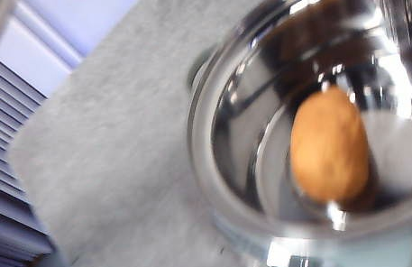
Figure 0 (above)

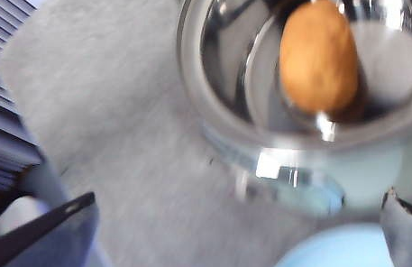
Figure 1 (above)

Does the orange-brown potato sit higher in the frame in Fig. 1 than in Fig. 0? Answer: yes
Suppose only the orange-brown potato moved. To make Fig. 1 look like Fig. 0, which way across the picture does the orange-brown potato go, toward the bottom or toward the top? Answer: toward the bottom
